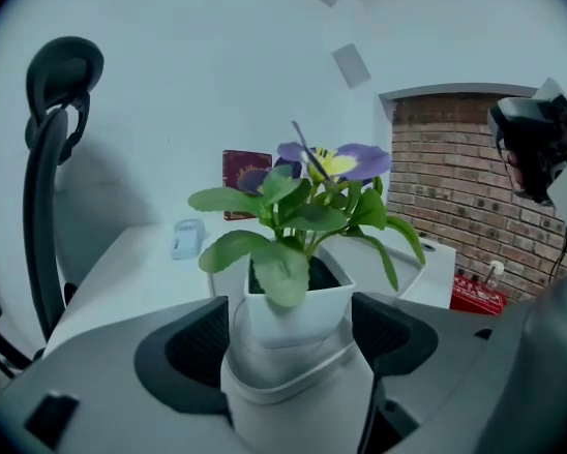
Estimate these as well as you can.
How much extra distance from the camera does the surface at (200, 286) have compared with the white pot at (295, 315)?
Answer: 0.108 meters.
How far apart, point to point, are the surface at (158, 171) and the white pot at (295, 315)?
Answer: 0.520 meters.
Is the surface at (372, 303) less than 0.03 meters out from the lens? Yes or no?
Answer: No.
